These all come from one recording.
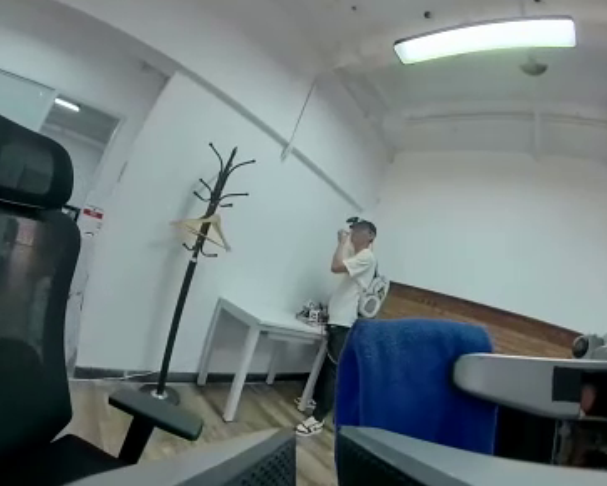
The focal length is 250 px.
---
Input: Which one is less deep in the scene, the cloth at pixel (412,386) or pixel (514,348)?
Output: cloth at pixel (412,386)
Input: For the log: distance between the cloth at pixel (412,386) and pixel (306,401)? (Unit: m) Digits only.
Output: 2.20
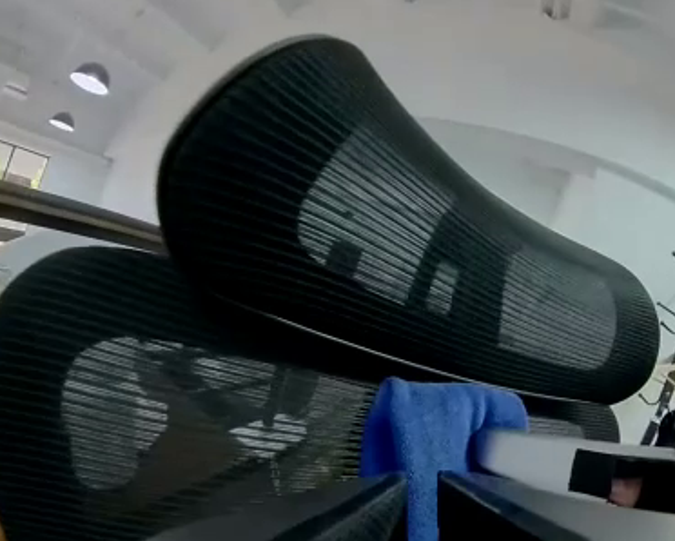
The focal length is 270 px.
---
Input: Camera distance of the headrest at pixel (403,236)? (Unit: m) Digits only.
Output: 0.14
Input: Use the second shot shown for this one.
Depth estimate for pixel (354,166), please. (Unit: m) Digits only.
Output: 0.13
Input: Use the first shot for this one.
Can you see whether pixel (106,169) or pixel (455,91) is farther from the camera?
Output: pixel (106,169)
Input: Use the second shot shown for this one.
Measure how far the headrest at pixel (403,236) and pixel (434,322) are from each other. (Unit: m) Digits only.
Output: 0.05
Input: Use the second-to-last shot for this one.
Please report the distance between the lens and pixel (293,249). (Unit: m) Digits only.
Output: 2.40
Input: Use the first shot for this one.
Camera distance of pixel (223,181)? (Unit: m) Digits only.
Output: 1.62
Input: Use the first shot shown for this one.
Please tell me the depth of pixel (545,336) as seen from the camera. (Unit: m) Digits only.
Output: 1.59
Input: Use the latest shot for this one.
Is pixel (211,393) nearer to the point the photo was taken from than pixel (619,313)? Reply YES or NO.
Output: YES
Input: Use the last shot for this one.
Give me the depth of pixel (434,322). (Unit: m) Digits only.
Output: 0.15
